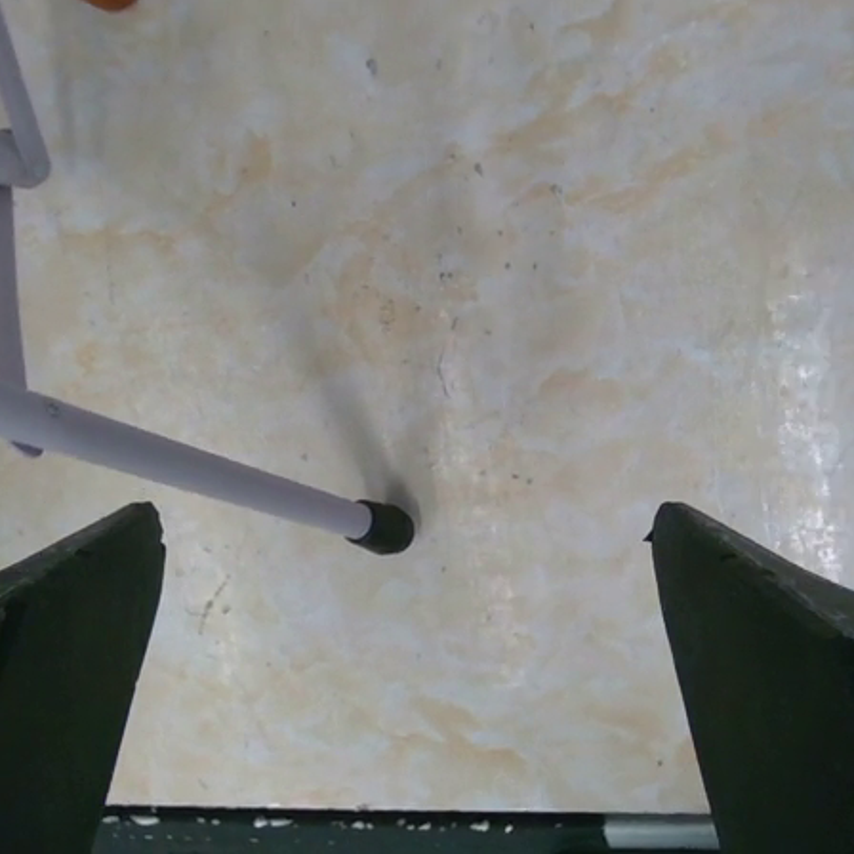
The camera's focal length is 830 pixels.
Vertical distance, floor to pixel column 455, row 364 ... 0.0 centimetres
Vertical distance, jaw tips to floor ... 17.2 centimetres
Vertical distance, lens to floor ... 31.2 centimetres
